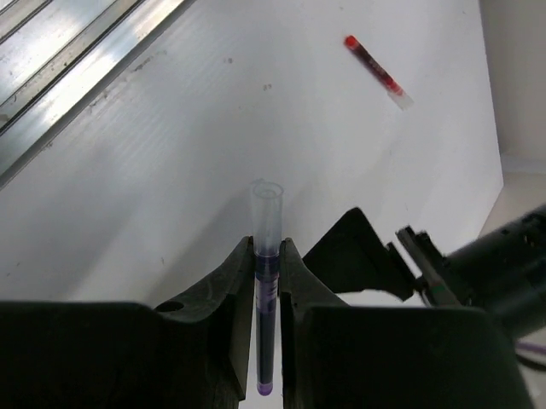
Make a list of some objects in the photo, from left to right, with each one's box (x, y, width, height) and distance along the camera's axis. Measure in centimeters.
silver metal rail: [0, 0, 192, 187], 18.8 cm
red marker: [345, 36, 68, 73], 40.4 cm

